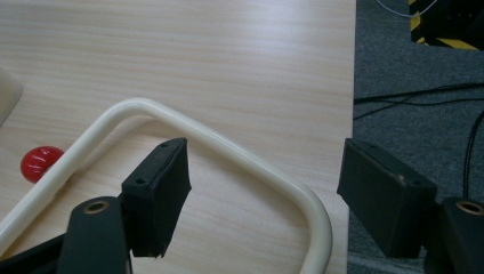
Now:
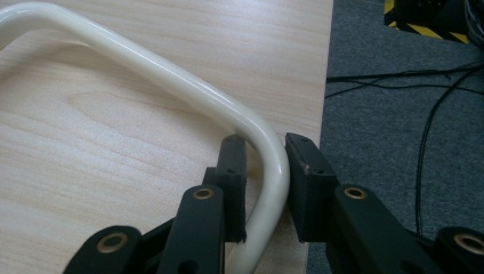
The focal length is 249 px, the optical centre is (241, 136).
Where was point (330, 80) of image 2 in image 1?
[359, 101]
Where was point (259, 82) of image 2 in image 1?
[296, 144]
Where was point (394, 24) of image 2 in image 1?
[422, 40]
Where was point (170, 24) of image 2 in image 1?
[221, 97]
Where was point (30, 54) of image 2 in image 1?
[121, 129]
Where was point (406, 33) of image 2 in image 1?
[437, 48]
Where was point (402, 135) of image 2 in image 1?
[441, 153]
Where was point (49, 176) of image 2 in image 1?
hidden
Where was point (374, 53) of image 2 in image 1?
[404, 70]
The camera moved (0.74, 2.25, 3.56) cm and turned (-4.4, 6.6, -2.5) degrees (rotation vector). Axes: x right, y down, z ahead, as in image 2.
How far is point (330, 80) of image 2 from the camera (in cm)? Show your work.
In image 1: (359, 101)
Lens distortion: small
Corrected for the turn = (359, 101) rotated by (4.4, -6.6, 2.5) degrees = (329, 88)
Parallax in y = 88 - 80 = 8 px, too small to triangulate
Depth by eye ≈ 94.7 cm
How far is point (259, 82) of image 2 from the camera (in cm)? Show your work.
In image 1: (296, 144)
Lens distortion: small
Corrected for the turn = (296, 144) rotated by (4.4, -6.6, 2.5) degrees = (267, 127)
Parallax in y = 127 - 82 = 45 px
Pixels from centre = 127 - 136 = -9 px
Depth = (focal length × move down - pixels from centre × move ahead) / parallax = (249 × 2.25 - (-9) × 3.56) / 45 = (560.25 - (-32.04)) / 45 = 592.29 / 45 = 13.2 cm
